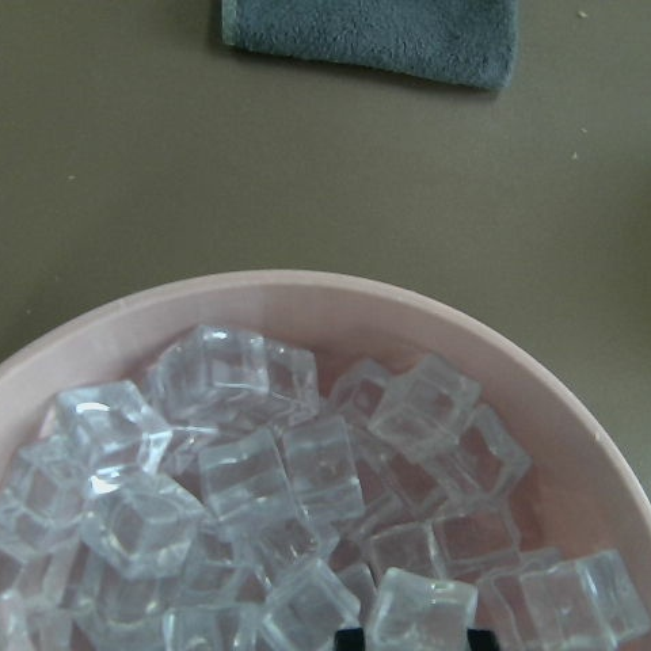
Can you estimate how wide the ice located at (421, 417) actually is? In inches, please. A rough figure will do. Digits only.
1
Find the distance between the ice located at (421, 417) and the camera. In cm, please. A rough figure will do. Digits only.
18
